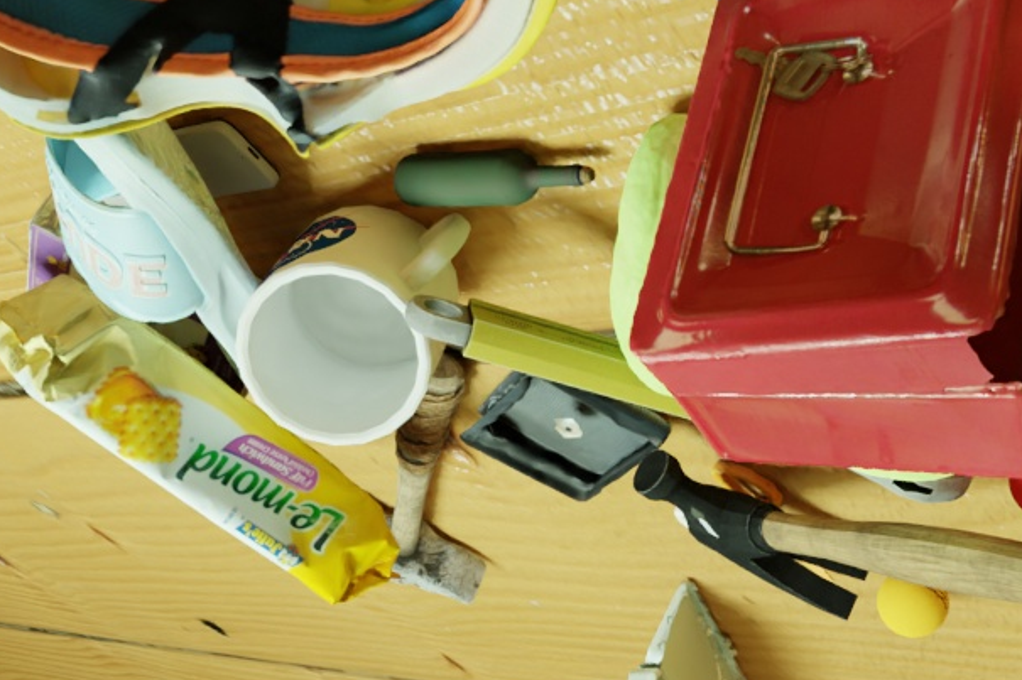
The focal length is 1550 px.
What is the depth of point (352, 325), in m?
0.70
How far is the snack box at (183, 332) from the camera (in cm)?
94.3
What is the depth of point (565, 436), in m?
0.87
